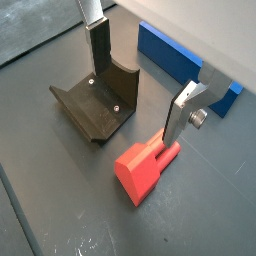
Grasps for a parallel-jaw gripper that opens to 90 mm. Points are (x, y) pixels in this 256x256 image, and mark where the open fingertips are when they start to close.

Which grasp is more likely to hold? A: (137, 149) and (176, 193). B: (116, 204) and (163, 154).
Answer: B

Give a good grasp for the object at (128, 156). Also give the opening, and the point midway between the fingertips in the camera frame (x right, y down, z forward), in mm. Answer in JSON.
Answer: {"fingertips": [[120, 150], [154, 198]], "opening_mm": 72, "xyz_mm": [16, 48, 224]}

